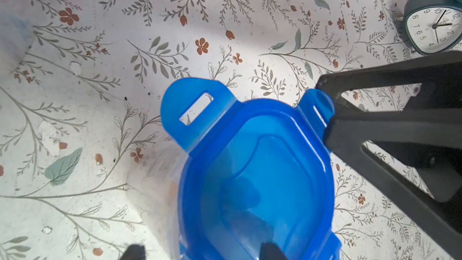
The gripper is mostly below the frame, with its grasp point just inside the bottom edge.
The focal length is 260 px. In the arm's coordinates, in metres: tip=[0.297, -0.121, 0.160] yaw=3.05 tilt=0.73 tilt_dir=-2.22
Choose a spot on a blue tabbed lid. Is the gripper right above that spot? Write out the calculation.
Blue tabbed lid: pixel (254, 193)
Spot straight below the gripper: (207, 255)
Offset right in the picture ≈ 0.027 m
Offset up in the picture ≈ 0.017 m
Picture right, in the arm's axes = (cos(yaw), sin(yaw)) = (cos(3.05), sin(3.05)) = (-0.996, 0.091)
Picture up, in the arm's axes = (-sin(yaw), cos(yaw)) = (-0.091, -0.996)
Move = offset right * picture right + offset up * picture up = 0.027 * (-0.996, 0.091) + 0.017 * (-0.091, -0.996) = (-0.028, -0.014) m
New position = tip + move = (0.297, -0.121) + (-0.028, -0.014) = (0.269, -0.135) m
Distance to move = sqrt((-0.028)^2 + (-0.014)^2) = 0.031 m
Lined up (within 0.02 m)? 0.031 >= 0.02, so no
